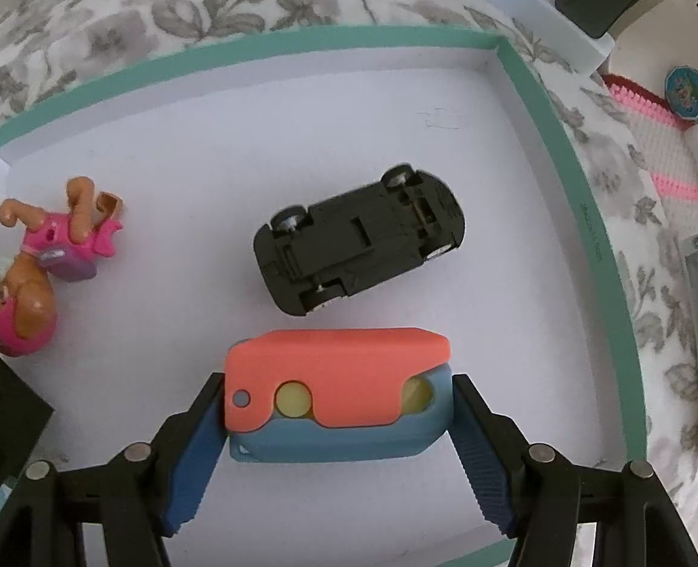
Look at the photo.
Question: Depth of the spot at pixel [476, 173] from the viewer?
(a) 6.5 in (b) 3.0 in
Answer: (a)

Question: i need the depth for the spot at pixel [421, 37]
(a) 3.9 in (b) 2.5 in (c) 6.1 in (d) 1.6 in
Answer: (c)

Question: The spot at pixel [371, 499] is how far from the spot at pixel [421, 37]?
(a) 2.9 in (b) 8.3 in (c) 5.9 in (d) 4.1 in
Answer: (b)

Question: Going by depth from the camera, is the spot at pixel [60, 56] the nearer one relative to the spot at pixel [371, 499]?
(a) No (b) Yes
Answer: (a)

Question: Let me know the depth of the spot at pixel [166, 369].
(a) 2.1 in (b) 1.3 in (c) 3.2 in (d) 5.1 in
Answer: (d)

